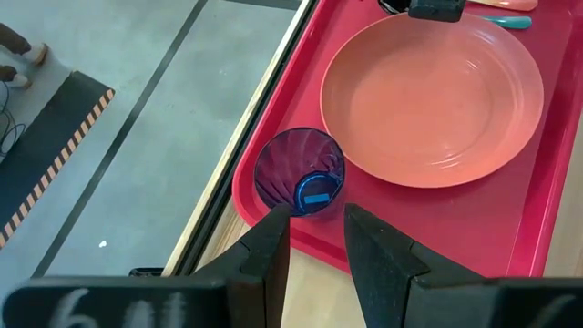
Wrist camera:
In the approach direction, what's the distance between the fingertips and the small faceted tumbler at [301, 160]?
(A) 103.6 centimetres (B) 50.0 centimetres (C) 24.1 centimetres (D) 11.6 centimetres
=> (C) 24.1 centimetres
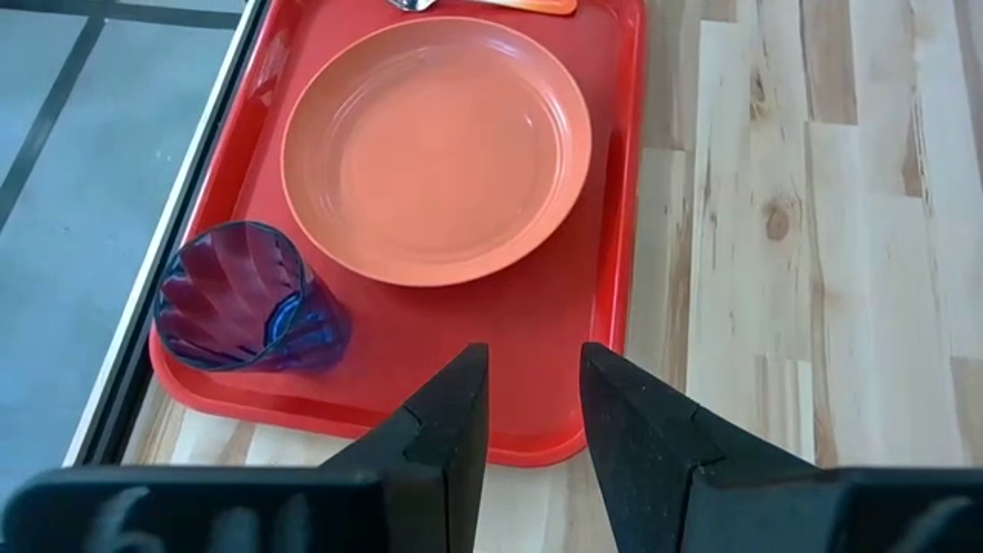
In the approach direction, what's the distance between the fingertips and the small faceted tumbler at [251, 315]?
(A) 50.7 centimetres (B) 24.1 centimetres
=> (B) 24.1 centimetres
